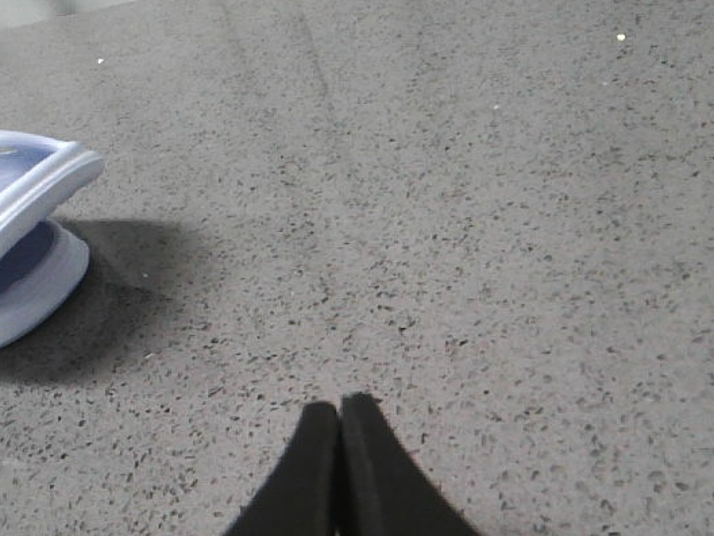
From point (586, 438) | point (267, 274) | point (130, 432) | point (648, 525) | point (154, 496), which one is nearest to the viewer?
point (648, 525)

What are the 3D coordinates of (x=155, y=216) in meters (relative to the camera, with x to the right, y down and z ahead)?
(-0.103, -0.026, 0.336)

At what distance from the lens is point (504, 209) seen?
10.49 inches

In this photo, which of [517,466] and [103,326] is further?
[103,326]

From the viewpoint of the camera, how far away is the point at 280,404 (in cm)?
22.5

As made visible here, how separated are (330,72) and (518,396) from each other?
0.262 meters

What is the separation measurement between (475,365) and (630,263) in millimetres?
65

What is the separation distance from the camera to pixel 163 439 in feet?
0.747

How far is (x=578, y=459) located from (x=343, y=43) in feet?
1.047

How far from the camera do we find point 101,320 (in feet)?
0.938

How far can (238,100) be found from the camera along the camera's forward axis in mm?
408

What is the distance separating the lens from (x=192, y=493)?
0.209 meters

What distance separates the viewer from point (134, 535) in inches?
8.01

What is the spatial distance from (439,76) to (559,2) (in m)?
0.089

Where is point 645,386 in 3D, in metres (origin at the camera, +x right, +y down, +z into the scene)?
(0.083, 0.034, 0.194)

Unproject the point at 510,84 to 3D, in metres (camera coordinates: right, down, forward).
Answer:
(0.077, -0.092, 0.334)

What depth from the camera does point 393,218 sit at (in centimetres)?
28.2

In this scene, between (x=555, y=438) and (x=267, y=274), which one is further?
(x=267, y=274)

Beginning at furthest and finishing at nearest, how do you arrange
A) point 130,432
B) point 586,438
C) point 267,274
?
point 267,274 > point 130,432 > point 586,438

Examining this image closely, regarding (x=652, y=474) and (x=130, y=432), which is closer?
(x=652, y=474)

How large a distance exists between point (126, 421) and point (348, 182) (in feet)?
0.473

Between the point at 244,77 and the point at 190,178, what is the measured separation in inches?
4.32

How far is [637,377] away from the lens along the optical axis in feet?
0.645
